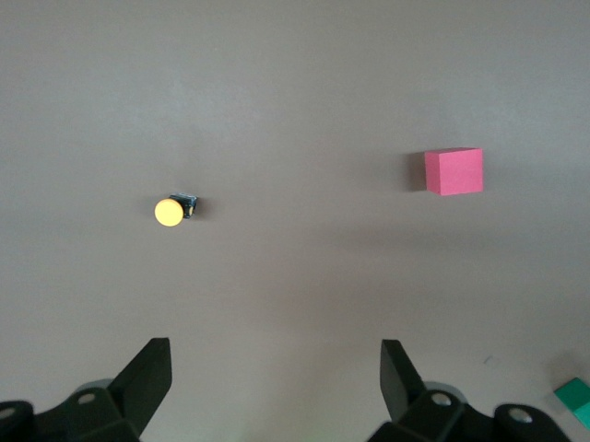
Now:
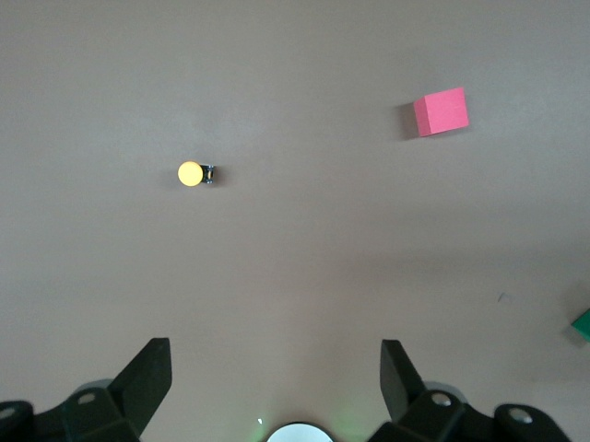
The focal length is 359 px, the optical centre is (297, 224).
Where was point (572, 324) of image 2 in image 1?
[555, 392]
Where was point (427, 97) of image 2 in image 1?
[441, 155]
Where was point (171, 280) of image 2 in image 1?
[141, 312]
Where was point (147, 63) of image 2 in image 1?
[127, 73]
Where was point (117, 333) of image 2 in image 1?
[80, 360]
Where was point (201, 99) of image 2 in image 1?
[187, 122]
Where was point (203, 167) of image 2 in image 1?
[184, 203]
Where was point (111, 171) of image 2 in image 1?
[79, 191]
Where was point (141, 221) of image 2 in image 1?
[112, 247]
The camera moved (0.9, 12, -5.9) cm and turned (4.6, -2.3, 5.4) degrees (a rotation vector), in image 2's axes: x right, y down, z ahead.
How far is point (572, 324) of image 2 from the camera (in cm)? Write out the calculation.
Same point in image 1: (555, 392)
Lens distortion: small
Without the rotation = (555, 392) rotated by (-4.6, 2.3, -5.4) degrees = (606, 407)
Parallax in y = 407 - 324 = 83 px
Pixels from centre = 407 - 224 = 183 px
Depth = (focal length × move down - pixels from centre × move ahead) / parallax = (359 × 12 - 183 × (-5.9)) / 83 = (4308 - (-1079.7)) / 83 = 5387.7 / 83 = 64.9 cm
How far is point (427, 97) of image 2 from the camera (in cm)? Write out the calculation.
Same point in image 1: (441, 155)
Lens distortion: small
Without the rotation = (441, 155) rotated by (-4.6, 2.3, -5.4) degrees = (450, 170)
Parallax in y = 170 - 97 = 73 px
Pixels from centre = 170 - 224 = -54 px
Depth = (focal length × move down - pixels from centre × move ahead) / parallax = (359 × 12 - (-54) × (-5.9)) / 73 = (4308 - 318.6) / 73 = 3989.4 / 73 = 54.6 cm
